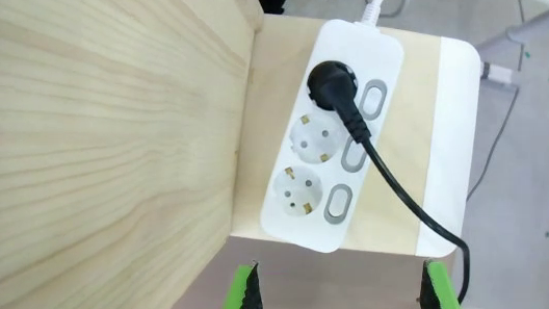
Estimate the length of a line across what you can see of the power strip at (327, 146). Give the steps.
Actual size ≈ 18.1 cm
Opposite edges: (295, 243), (368, 25)
Apparent size = √((368 − 295)² + (243 − 25)²) = 230 px
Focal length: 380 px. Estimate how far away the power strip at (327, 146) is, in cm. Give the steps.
Distance from the camera = focal length × actual size ÷ apparent size = 380 × 18.1 ÷ 230 = 29.9 cm
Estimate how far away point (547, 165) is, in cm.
132.3
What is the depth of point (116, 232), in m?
0.118
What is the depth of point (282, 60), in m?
0.320
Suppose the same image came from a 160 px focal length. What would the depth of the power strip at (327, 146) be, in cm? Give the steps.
Distance from the camera = focal length × actual size ÷ apparent size = 160 × 18.1 ÷ 230 = 12.6 cm
